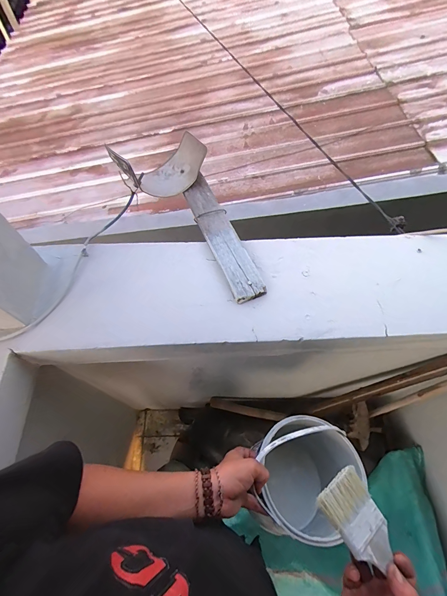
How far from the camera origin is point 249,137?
7.874 feet

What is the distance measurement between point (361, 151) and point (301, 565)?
231.2 cm

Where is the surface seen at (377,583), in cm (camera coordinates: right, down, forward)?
(18.1, 33.6, 34.5)

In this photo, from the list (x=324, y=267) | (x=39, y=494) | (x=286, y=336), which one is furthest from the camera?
(x=324, y=267)

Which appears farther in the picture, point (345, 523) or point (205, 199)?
point (205, 199)

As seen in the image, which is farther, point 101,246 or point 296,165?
point 296,165

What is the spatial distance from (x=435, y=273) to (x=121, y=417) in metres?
1.075

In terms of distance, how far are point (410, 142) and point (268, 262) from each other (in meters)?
2.171

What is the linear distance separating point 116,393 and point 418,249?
965 mm

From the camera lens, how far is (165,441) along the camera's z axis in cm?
126.0

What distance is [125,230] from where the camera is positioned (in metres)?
2.110

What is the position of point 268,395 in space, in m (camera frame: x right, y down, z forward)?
(0.176, 0.384, 1.151)

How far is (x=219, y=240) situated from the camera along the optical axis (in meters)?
0.577

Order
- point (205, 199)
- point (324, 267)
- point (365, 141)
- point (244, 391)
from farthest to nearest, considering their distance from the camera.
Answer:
point (365, 141)
point (244, 391)
point (205, 199)
point (324, 267)

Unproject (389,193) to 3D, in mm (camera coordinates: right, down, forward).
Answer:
(951, -598, 1675)

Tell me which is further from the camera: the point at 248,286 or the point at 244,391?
the point at 244,391

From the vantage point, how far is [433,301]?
526 millimetres

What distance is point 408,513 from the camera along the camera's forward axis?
2.969ft

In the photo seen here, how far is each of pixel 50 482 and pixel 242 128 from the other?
2736 mm

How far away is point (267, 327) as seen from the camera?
1.669 feet

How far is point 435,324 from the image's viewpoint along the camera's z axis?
0.505 m

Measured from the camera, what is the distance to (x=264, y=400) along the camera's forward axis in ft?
3.805

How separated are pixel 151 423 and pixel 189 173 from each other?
1070mm
